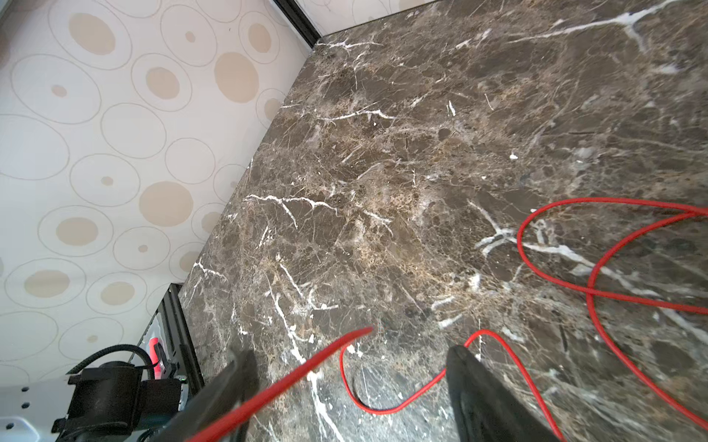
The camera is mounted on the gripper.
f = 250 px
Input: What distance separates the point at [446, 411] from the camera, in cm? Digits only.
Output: 20.3
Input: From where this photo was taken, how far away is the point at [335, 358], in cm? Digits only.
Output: 28.2
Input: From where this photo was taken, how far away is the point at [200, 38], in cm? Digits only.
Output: 55.2
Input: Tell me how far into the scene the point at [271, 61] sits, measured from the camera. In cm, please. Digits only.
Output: 66.1
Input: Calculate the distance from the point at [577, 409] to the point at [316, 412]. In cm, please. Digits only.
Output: 23.3
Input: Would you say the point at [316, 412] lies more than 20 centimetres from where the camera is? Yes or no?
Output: Yes.
